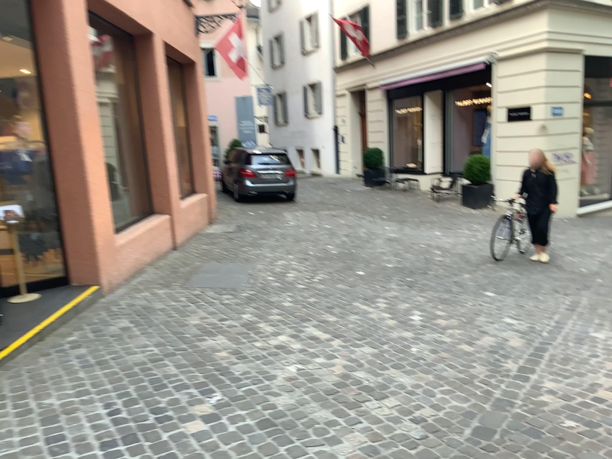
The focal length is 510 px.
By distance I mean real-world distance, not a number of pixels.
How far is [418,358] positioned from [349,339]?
0.57m

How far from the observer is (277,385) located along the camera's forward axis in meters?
3.04

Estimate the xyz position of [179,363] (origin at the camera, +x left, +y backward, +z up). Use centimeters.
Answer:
(80, -333, -88)

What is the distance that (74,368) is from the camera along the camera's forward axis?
3.21 meters

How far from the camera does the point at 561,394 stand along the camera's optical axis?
3000 mm

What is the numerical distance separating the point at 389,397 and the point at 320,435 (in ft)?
2.03

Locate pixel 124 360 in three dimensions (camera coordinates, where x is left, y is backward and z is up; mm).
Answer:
(1170, -3354, -870)

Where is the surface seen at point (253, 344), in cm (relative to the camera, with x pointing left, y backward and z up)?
(35, -372, -84)

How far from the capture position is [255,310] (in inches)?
179

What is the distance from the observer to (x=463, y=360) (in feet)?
11.5

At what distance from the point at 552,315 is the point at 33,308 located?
4.52m

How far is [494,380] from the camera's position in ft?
10.5

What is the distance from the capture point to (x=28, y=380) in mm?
3012

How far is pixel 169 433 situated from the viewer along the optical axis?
2.47 metres

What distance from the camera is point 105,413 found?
8.69 ft
